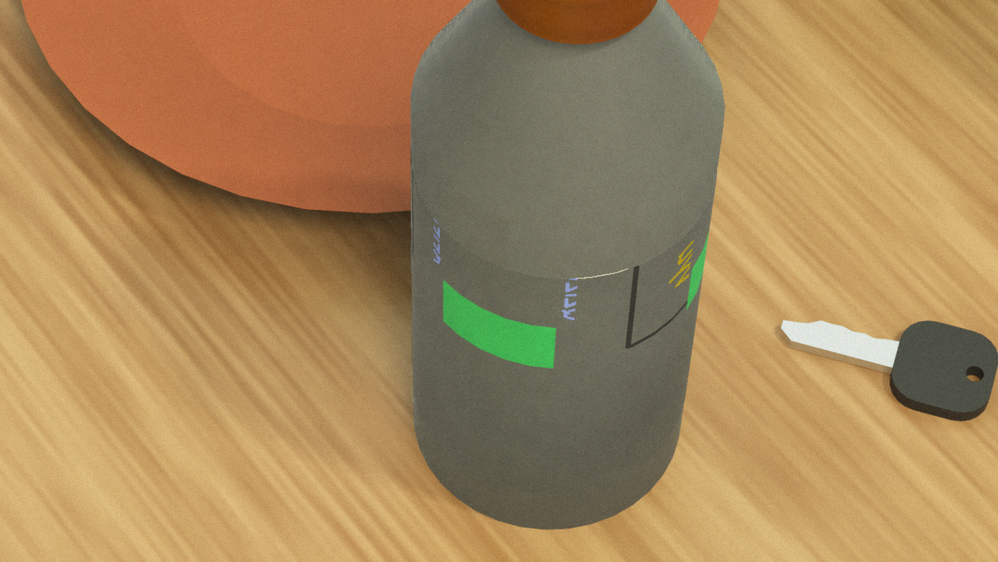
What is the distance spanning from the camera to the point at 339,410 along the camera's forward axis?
598mm

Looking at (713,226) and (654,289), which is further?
(713,226)

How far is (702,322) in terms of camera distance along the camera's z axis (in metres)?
0.61

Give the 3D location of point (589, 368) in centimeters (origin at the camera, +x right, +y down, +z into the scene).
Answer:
(1.8, 1.7, 53.1)

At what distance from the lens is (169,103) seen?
62.9 cm

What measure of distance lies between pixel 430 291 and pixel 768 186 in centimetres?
12.9

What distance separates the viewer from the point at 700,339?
0.61 m

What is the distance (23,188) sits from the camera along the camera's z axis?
2.068ft

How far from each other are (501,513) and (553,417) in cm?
4.2

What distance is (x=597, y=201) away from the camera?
49.1 centimetres

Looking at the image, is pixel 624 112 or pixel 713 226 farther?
pixel 713 226

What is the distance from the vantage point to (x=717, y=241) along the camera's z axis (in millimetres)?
626

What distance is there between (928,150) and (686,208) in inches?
6.07

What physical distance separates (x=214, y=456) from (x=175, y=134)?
0.08 metres

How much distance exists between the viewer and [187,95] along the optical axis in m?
0.63

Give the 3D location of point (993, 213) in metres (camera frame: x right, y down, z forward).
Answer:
(0.114, -0.016, 0.632)

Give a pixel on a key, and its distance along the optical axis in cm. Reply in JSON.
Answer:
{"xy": [913, 363], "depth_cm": 60.3}
